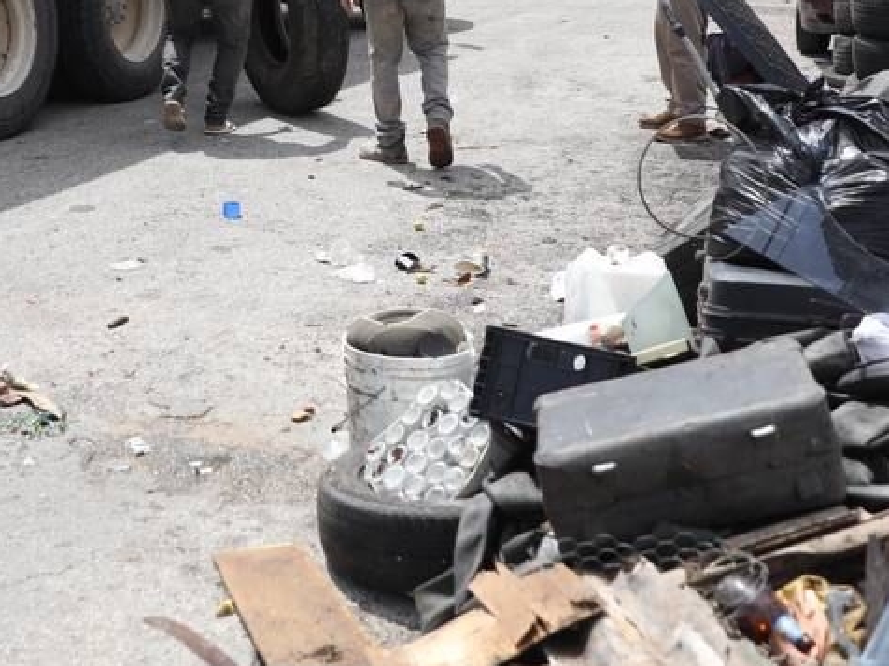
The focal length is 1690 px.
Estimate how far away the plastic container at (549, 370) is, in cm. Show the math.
Edges: (482, 335), (637, 368)
True size ≈ 37.3 cm
Apparent size = √((637 − 482)² + (368 − 335)²) = 158 px
Distance from the camera = focal length × true size / apparent size = 1690 × 37.3 / 158 = 399.0 cm
